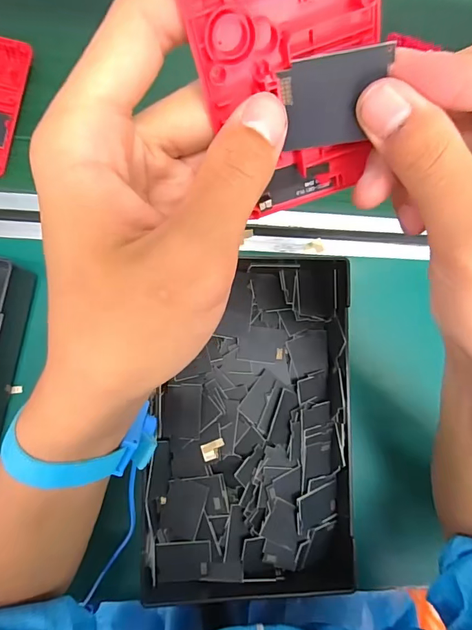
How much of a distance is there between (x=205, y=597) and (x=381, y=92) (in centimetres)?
34.4

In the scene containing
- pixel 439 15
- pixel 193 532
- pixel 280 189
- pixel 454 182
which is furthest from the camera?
pixel 439 15

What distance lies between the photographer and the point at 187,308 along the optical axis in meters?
0.125

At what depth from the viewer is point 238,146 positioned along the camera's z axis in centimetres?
12.8

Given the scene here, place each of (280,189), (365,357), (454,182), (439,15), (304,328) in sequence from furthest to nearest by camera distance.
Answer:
(439,15)
(365,357)
(304,328)
(280,189)
(454,182)

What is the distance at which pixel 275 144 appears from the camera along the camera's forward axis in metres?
0.138

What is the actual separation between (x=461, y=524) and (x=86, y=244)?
0.309 m

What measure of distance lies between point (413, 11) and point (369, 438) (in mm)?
523

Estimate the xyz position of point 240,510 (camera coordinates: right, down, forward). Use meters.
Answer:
(0.004, 0.151, 0.317)

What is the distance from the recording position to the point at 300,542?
323mm

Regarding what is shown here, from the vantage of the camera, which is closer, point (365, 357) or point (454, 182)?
point (454, 182)

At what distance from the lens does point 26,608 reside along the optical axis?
0.229m

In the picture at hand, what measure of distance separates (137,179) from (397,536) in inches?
15.14

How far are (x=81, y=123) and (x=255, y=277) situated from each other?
246 mm

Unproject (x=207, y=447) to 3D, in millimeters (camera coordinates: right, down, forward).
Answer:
(-22, 102, 316)

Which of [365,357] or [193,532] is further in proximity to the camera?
[365,357]

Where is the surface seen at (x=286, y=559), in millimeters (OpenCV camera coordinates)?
(39, 191, 321)

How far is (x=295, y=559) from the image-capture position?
32.2 centimetres

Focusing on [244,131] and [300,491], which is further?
[300,491]

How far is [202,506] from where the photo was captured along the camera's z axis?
0.316 m

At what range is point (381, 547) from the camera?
0.374 m

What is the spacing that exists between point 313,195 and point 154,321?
9.5cm

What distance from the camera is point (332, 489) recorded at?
337mm
